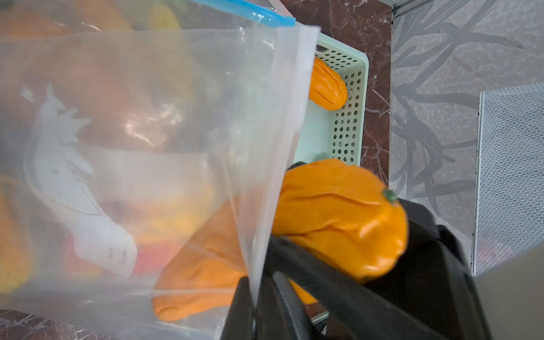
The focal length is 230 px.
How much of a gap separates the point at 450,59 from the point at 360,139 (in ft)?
1.21

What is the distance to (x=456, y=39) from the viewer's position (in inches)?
22.71

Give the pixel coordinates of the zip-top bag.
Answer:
(107, 115)

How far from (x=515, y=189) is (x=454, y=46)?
1.097 ft

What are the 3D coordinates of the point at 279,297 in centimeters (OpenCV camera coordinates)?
(0.2, 4.2, 8.4)

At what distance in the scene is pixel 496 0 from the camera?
20.29 inches

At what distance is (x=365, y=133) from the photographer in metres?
0.60

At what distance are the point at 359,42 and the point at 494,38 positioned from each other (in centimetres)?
27.9

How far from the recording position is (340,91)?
0.45 m

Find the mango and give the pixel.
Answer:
(336, 218)

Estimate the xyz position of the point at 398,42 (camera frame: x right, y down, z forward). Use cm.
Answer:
(37.0, -35.2, 68.3)

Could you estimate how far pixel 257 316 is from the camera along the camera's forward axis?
0.08 metres

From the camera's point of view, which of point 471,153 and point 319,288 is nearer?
point 319,288

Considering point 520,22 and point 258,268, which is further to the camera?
point 520,22

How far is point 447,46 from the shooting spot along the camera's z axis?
594mm

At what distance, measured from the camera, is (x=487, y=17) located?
52.9 centimetres

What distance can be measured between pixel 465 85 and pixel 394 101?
0.17 m

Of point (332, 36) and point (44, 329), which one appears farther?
point (332, 36)

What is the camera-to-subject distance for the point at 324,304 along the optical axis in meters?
0.09
